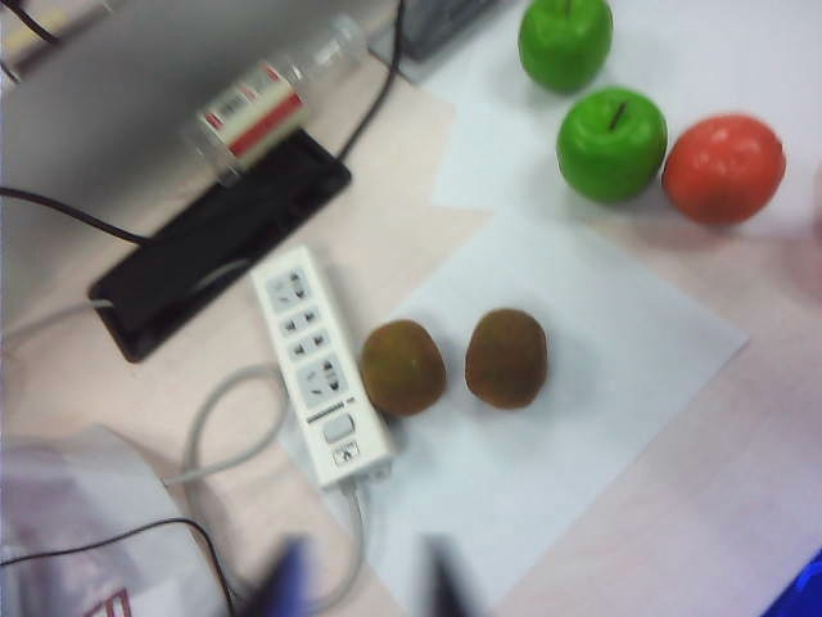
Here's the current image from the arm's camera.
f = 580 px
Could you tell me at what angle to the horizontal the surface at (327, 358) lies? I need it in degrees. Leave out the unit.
1
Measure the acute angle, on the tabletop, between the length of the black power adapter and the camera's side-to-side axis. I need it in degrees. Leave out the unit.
40
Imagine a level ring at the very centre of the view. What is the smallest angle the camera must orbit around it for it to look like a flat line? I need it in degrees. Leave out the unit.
61
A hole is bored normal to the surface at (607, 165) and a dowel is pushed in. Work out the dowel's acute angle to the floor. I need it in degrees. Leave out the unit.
27
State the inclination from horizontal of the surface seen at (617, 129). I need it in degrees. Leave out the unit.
4
